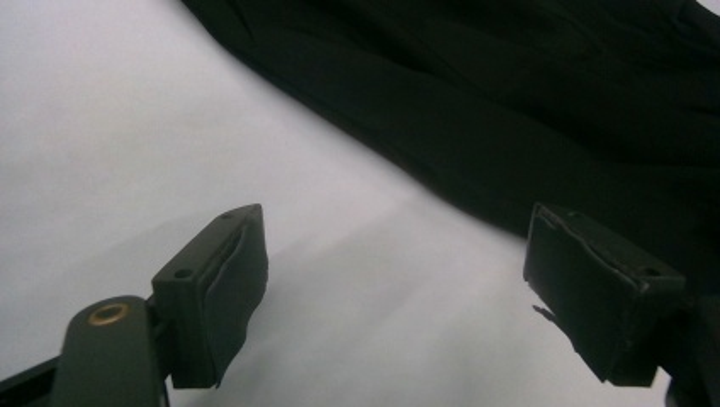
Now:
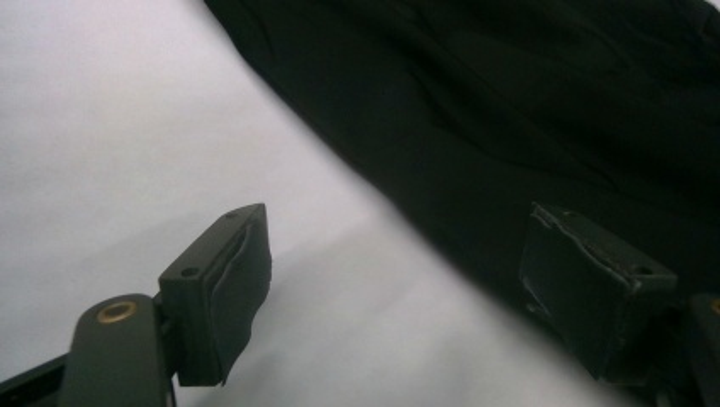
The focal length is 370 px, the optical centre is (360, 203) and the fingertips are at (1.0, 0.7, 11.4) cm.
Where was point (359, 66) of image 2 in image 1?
[338, 59]
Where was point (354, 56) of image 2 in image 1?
[333, 49]
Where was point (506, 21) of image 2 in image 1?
[483, 12]
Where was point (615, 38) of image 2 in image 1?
[590, 28]
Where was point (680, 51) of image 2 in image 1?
[653, 41]
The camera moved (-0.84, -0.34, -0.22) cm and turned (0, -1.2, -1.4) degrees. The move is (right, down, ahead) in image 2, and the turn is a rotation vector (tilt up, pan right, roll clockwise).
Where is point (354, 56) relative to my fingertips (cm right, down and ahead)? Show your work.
Same point in image 1: (333, 49)
Lens distortion: small
Corrected for the turn = (333, 49) rotated by (0, 1.2, 1.4) degrees = (345, 49)
Shift in x = 345 − 354 = -9 px, too small to triangulate
Depth ≈ 16.1 cm
Right of the camera = (x − centre x) × depth ÷ focal length = (354 − 360) × 16.1 ÷ 370 = -0.3 cm
Down from the camera = (y − centre y) × depth ÷ focal length = (56 − 203) × 16.1 ÷ 370 = -6.4 cm
Offset = (right, down, depth) − fingertips = (-0.3, -6.4, 16.1) − (1.0, 0.7, 11.4) = (-1.3, -7.1, 4.7) cm
Is that point where the fingertips would close? no
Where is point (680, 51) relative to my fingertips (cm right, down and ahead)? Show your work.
Same point in image 1: (653, 41)
Lens distortion: small
Corrected for the turn = (653, 41) rotated by (0, 1.2, 1.4) degrees = (670, 46)
Shift in x = 670 − 680 = -10 px
Pixels from centre = 670 − 360 = 310 px
Depth = (focal length × move right − pixels from centre × move ahead) ÷ shift = (370 × (-0.84) − 310 × (-0.22)) ÷ (-10) = (-310.8 − (-68.2)) ÷ (-10) = -242.6 ÷ (-10) = 24.3 cm
Right of the camera ≈ 21.2 cm
Down from the camera ≈ -10.1 cm
Offset = (right, down, depth) − fingertips = (21.2, -10.1, 24.3) − (1.0, 0.7, 11.4) = (20.2, -10.8, 12.9) cm
Is that point where the fingertips would close? no
